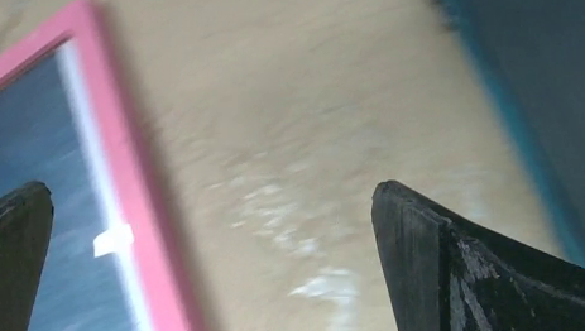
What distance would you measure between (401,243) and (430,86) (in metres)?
0.174

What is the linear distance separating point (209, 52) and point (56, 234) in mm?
155

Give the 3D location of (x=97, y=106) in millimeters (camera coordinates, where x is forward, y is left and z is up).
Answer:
(346, 128, 38)

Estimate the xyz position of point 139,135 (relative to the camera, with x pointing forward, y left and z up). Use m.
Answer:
(0.345, 0.099, 0.019)

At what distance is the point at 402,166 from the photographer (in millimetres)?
287

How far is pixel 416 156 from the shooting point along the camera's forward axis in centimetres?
28.6

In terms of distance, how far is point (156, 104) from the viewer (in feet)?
1.150

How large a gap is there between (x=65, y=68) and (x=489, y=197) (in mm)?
282

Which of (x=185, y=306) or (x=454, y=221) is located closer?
(x=454, y=221)

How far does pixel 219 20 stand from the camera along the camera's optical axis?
34.8cm

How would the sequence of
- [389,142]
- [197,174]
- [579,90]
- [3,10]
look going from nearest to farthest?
[579,90]
[389,142]
[197,174]
[3,10]

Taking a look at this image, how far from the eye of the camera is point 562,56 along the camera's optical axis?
0.231 m

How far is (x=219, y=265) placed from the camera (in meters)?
0.309

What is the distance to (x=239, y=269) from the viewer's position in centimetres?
30.4

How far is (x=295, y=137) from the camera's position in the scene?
0.310m

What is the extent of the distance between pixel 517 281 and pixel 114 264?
277mm

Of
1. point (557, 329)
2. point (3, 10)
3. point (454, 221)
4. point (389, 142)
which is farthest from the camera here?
point (3, 10)

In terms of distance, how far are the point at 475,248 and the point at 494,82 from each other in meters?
0.154

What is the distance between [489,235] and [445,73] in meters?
0.195

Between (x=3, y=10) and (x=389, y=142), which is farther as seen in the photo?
(x=3, y=10)

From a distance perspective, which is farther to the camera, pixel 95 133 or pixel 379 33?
pixel 95 133

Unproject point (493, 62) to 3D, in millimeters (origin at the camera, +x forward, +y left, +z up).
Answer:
(240, -83, 43)

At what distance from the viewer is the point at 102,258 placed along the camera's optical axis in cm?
32.6
